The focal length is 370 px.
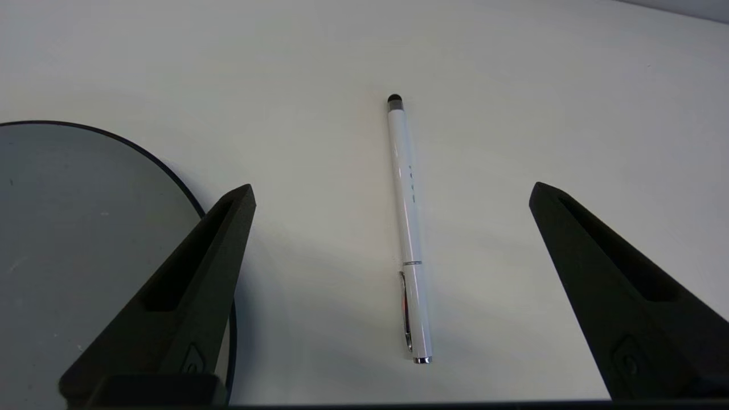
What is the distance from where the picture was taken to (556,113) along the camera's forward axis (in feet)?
0.71

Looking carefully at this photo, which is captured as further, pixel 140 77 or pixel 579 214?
pixel 140 77

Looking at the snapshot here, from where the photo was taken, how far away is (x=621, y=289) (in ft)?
0.26

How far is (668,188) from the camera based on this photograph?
0.20 metres

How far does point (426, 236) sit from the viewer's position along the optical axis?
0.659ft

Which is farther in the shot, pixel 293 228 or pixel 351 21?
pixel 351 21

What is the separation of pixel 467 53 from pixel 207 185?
174 mm

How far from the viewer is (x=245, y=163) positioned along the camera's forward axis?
21.1 centimetres

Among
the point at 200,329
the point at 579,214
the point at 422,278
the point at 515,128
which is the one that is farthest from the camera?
the point at 515,128

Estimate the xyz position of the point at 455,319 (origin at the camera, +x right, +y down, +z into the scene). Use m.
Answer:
(0.045, 0.057, 0.191)

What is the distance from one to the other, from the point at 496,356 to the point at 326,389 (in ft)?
0.29

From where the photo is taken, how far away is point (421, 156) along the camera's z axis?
21.1cm

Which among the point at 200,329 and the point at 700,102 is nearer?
the point at 200,329

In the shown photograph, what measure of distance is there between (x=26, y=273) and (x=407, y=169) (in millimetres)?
209

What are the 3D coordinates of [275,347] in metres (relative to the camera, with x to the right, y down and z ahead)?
(-0.049, 0.071, 0.189)

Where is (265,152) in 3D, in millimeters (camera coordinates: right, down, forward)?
(-60, -33, 213)

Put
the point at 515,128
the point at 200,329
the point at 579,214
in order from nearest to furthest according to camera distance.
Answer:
the point at 200,329, the point at 579,214, the point at 515,128

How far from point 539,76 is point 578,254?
16.3 cm

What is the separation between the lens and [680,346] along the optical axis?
65 millimetres

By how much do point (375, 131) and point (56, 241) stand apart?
0.18 metres

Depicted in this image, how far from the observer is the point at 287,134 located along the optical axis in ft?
0.70

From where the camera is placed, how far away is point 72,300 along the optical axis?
18.7 centimetres

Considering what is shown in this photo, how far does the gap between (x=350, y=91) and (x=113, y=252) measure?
15.7 cm
